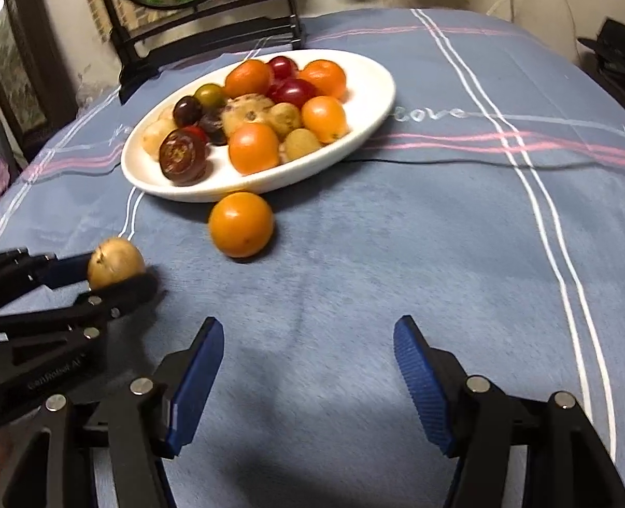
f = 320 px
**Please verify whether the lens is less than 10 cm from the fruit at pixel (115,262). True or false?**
False

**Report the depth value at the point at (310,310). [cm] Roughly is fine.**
Roughly 16 cm.

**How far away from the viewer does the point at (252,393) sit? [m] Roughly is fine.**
0.14 m.

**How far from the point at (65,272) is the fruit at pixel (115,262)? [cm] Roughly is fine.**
About 4 cm apart.

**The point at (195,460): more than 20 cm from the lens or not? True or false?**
False

